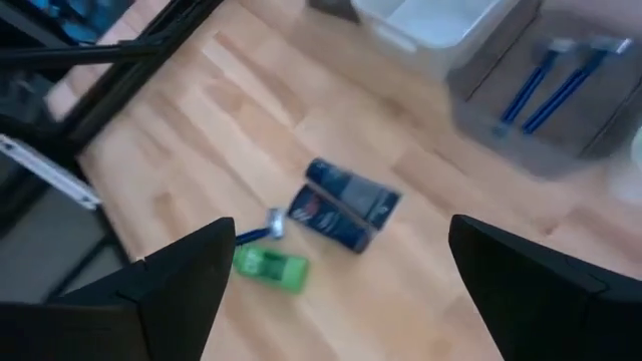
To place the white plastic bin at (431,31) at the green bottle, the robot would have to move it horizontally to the left in the image.
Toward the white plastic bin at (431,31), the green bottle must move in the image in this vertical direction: up.
